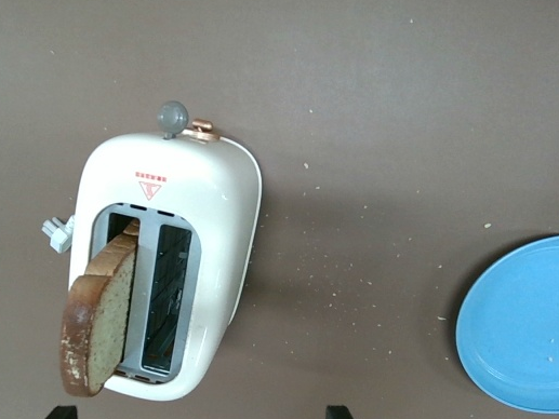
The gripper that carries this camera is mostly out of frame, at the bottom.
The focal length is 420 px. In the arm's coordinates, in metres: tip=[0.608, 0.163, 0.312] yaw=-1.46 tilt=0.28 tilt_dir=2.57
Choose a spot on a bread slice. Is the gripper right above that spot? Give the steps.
Bread slice: pixel (97, 310)
Going straight down, the gripper lands at: (271, 225)
Offset right in the image ≈ -0.095 m
Offset up in the image ≈ -0.007 m
Image right, in the arm's axes = (cos(yaw), sin(yaw)) = (cos(-1.46), sin(-1.46)) = (0.111, -0.994)
Image up, in the arm's axes = (-sin(yaw), cos(yaw)) = (0.994, 0.111)
Move = offset right * image right + offset up * image up = -0.095 * (0.111, -0.994) + (-0.007) * (0.994, 0.111) = (-0.018, 0.094) m
Target = tip + move = (0.608, 0.163) + (-0.018, 0.094) = (0.590, 0.257) m
Distance to move = sqrt((-0.018)^2 + 0.094^2) = 0.096 m
Lined up (within 0.02 m)? 0.096 >= 0.02, so no
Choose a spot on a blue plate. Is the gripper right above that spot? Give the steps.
Blue plate: pixel (515, 313)
Going straight down, the gripper lands at: (271, 225)
Offset right in the image ≈ 0.262 m
Offset up in the image ≈ -0.088 m
Image right, in the arm's axes = (cos(yaw), sin(yaw)) = (cos(-1.46), sin(-1.46)) = (0.111, -0.994)
Image up, in the arm's axes = (-sin(yaw), cos(yaw)) = (0.994, 0.111)
Move = offset right * image right + offset up * image up = 0.262 * (0.111, -0.994) + (-0.088) * (0.994, 0.111) = (-0.058, -0.270) m
Target = tip + move = (0.608, 0.163) + (-0.058, -0.270) = (0.550, -0.107) m
Distance to move = sqrt((-0.058)^2 + (-0.270)^2) = 0.276 m
Lined up (within 0.02 m)? 0.276 >= 0.02, so no
